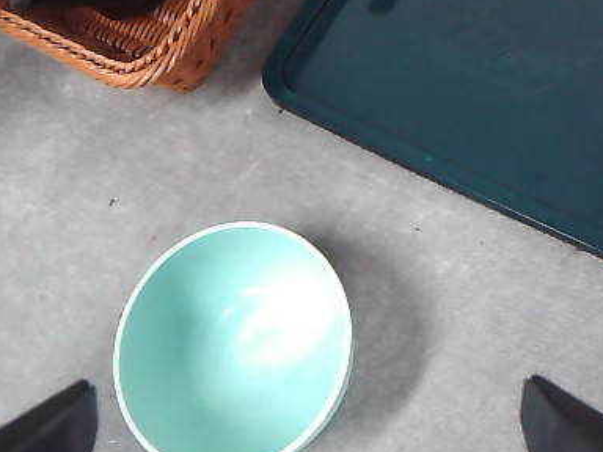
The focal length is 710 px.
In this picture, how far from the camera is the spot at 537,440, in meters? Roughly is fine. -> 0.11 m
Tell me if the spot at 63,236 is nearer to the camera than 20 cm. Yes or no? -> No
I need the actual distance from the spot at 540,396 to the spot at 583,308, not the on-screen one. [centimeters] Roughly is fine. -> 24 cm
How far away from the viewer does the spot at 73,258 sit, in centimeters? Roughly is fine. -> 45 cm
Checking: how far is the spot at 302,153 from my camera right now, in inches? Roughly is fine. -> 17 in
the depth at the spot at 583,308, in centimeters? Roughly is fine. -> 34 cm
